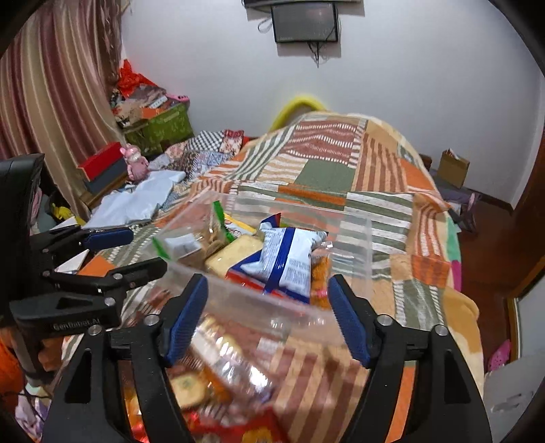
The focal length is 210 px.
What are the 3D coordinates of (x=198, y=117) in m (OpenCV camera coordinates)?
(-0.598, -0.951, 1.592)

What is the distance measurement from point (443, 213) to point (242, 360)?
460mm

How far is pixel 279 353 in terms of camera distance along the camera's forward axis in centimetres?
19.2

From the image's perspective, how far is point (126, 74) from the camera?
126.9 cm

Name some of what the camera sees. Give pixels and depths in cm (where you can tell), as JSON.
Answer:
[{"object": "clear plastic bin", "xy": [364, 238]}, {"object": "yellow cracker pack", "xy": [235, 254], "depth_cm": 25.8}, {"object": "blue-and-white snack bag", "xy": [290, 260], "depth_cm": 20.8}]

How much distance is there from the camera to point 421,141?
1104 millimetres

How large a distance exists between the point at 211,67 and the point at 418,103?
1.501m

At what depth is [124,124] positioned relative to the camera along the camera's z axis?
1.253 m

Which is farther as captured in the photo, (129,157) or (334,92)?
(334,92)

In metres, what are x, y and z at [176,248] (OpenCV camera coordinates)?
(-0.106, 0.026, 0.233)

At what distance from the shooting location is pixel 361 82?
40.06 inches

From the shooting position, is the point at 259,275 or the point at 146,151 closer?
the point at 259,275

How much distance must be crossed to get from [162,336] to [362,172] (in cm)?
45.1

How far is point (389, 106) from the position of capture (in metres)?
1.045

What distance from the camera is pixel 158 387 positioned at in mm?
43

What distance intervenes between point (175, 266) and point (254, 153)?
429 mm

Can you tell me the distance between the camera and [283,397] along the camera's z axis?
0.514 ft

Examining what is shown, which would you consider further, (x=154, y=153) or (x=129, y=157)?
(x=154, y=153)
